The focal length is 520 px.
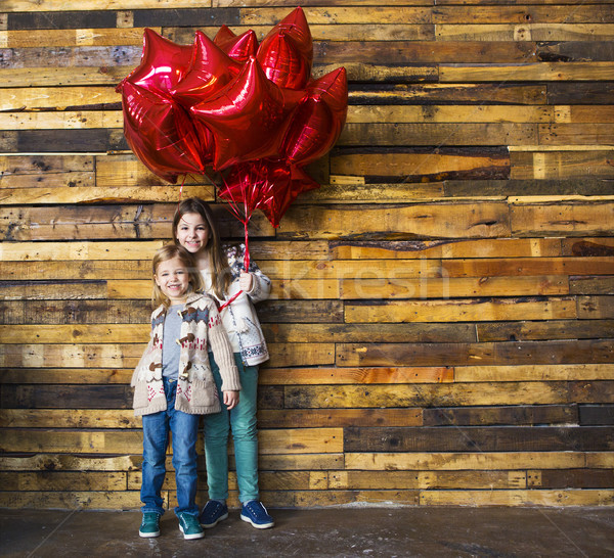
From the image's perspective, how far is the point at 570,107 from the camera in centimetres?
265

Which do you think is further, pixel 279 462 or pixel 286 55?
pixel 279 462

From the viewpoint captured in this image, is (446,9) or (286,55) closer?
(286,55)

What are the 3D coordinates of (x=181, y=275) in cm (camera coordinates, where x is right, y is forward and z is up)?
(-55, 226, 2)

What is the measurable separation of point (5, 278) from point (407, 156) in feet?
6.99

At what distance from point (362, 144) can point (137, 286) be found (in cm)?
134

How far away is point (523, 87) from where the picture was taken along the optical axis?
2648 millimetres

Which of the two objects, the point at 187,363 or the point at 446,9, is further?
the point at 446,9

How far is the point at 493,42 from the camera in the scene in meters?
2.65

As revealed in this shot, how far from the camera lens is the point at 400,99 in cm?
263

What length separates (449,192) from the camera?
262cm

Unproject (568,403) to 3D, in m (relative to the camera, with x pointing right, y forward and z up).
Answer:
(1.30, 2.57, -0.62)

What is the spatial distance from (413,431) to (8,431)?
6.60 ft

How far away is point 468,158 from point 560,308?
2.90 ft

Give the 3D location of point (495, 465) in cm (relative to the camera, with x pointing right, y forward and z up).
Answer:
(93, 253, -92)

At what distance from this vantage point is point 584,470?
2.54 m

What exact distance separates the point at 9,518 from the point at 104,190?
1.62 metres

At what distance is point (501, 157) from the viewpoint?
264 centimetres

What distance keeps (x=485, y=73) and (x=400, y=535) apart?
2252 millimetres

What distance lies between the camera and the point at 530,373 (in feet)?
8.43

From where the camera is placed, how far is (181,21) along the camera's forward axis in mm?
2623
